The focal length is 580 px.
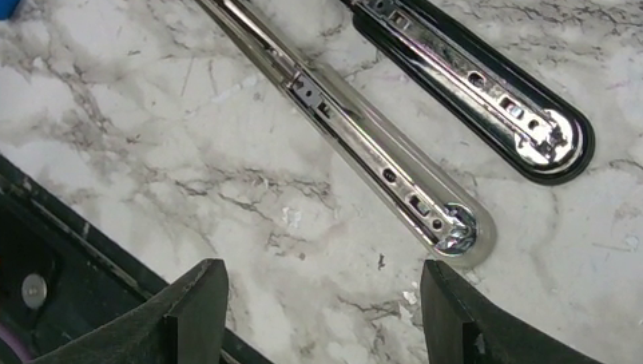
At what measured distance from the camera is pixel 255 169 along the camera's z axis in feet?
1.259

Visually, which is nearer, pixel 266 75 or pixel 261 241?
pixel 266 75

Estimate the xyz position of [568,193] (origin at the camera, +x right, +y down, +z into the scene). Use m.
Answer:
(0.125, 0.006, 0.287)

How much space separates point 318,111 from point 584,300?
0.570 ft

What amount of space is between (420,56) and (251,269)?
17.3 cm

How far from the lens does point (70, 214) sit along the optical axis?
471 mm

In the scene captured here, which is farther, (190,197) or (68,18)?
(68,18)

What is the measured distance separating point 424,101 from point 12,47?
392 mm

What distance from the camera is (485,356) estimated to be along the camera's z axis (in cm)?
8.2

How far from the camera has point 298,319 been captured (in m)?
0.359

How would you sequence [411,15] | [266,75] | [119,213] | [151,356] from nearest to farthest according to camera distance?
[151,356] → [411,15] → [266,75] → [119,213]

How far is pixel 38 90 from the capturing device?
1.648 feet

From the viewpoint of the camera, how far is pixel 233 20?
36.8cm

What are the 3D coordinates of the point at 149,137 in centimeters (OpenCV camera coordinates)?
(-12.7, -3.3, 43.4)

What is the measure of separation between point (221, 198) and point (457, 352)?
31.2 cm

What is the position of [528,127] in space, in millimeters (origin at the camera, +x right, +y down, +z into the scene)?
(103, -27, 285)

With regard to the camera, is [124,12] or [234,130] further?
[124,12]

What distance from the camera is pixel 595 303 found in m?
0.276

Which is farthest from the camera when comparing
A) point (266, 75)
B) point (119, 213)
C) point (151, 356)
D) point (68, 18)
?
point (68, 18)

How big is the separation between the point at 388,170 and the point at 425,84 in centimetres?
5.1

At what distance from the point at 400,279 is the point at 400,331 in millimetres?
29

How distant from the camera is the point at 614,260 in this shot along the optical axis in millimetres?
274

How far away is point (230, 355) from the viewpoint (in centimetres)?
38.3
